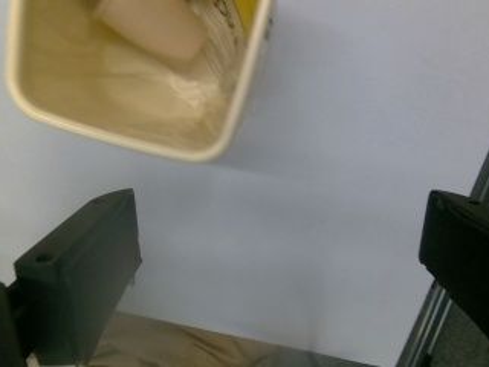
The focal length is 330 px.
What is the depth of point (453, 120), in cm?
37.4
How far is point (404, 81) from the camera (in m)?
0.362
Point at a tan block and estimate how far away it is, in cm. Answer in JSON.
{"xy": [155, 26], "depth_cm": 33.3}
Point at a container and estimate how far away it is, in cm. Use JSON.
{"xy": [40, 115], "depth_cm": 22.6}
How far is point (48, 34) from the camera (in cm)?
24.6
